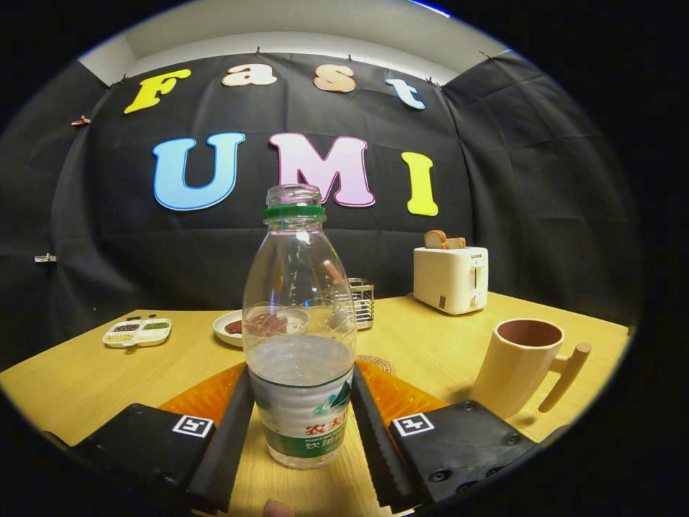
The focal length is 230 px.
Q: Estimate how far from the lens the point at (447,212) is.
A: About 0.901 meters.
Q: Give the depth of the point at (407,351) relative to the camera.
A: About 0.317 meters.
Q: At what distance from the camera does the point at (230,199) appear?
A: About 0.583 meters.
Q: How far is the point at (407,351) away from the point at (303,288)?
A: About 0.285 meters.
